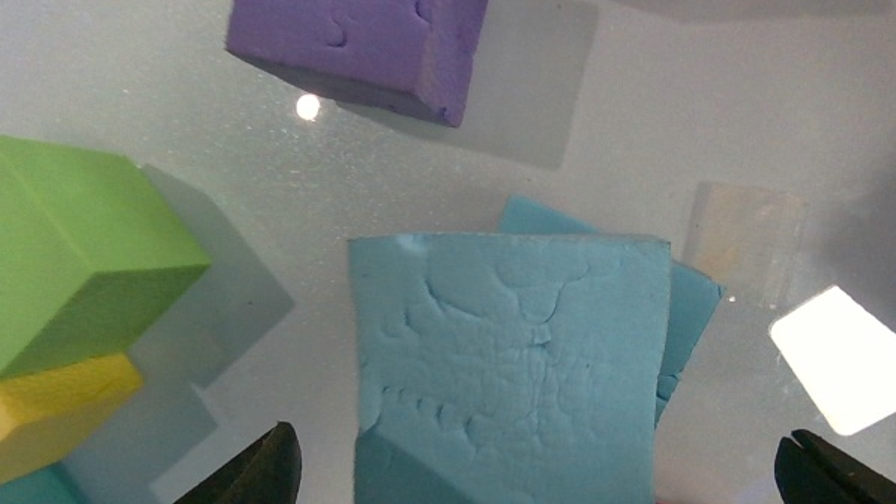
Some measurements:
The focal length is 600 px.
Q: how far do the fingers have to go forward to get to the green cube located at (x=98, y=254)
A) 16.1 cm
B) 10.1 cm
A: B)
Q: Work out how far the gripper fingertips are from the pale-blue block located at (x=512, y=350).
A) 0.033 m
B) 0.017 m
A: B)
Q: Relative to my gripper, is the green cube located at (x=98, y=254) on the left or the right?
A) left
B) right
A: A)
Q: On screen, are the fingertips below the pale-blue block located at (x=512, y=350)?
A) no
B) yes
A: B)
